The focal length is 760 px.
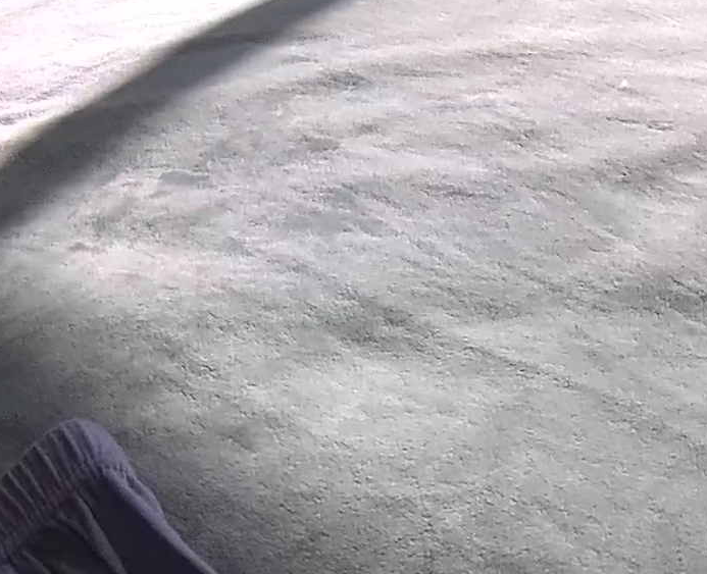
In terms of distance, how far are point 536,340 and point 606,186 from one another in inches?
3.53

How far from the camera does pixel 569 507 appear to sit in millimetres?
174

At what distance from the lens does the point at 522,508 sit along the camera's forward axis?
0.175m

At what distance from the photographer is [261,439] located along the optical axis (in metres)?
0.196

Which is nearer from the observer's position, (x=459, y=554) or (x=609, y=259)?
(x=459, y=554)

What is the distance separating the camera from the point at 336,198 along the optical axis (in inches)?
10.89

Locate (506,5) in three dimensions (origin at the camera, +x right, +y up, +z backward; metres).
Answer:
(0.089, 0.166, -0.417)

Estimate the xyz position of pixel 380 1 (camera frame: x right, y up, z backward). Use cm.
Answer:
(1.8, 17.1, -43.0)

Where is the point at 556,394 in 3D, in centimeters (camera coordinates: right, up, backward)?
(5.6, -2.8, -20.2)

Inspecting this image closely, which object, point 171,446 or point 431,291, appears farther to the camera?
point 431,291

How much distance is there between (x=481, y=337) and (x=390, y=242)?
0.172ft

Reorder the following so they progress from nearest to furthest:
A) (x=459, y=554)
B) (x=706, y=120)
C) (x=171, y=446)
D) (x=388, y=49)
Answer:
(x=459, y=554) < (x=171, y=446) < (x=706, y=120) < (x=388, y=49)

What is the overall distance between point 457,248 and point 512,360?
0.052 m

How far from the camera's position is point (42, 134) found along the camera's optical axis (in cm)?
34.5

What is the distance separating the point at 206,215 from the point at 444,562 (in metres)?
0.160

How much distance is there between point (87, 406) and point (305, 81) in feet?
0.664

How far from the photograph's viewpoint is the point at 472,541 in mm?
169

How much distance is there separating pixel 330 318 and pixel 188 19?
28.8 centimetres

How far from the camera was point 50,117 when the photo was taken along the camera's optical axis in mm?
359

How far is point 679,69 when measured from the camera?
0.352 metres

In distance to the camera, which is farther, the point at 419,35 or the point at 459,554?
the point at 419,35

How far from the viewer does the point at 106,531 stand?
15.1cm

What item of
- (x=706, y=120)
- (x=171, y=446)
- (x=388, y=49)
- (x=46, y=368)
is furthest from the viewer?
(x=388, y=49)
